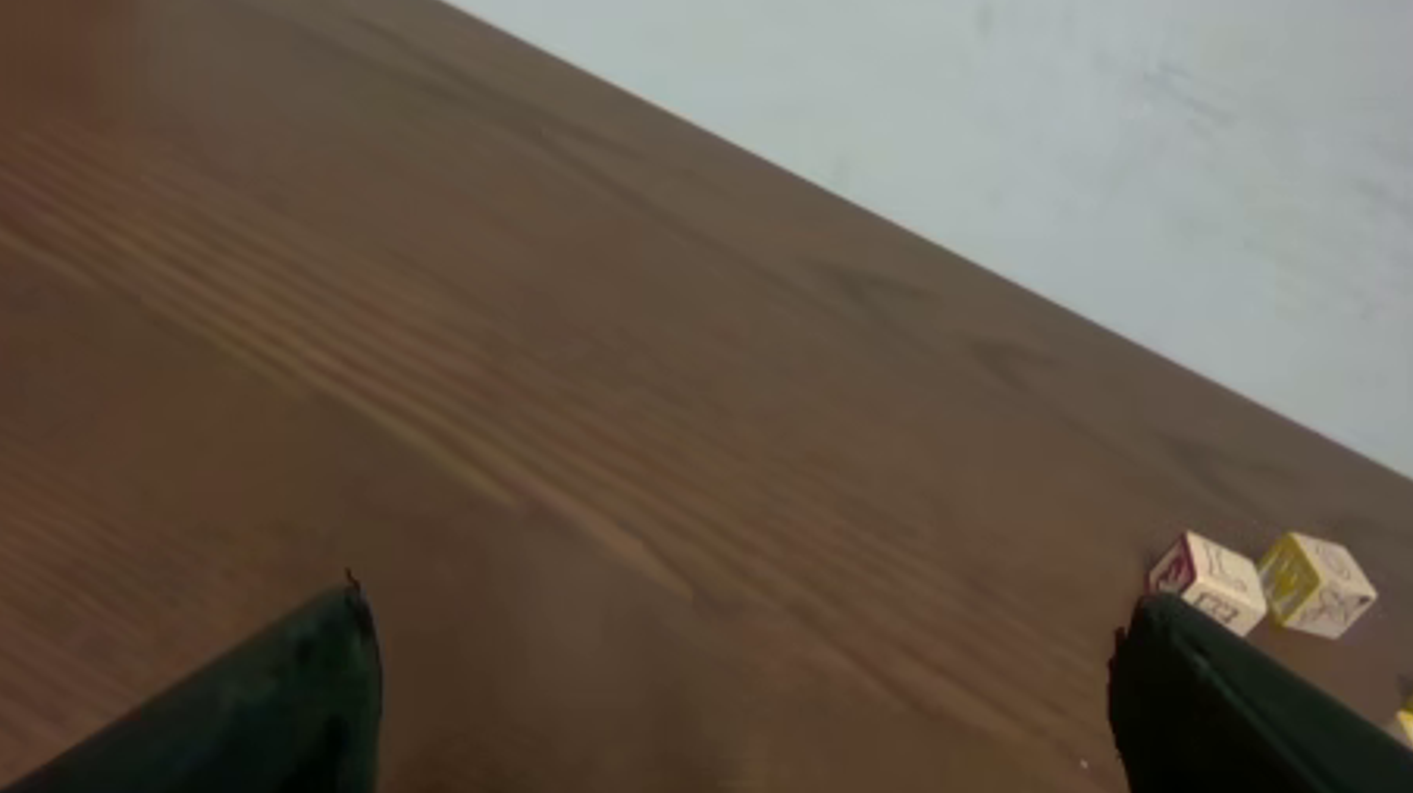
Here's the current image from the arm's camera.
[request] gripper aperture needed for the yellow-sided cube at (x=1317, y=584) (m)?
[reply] roughly 0.041 metres
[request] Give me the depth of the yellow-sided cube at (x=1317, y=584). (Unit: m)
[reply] roughly 0.416 metres
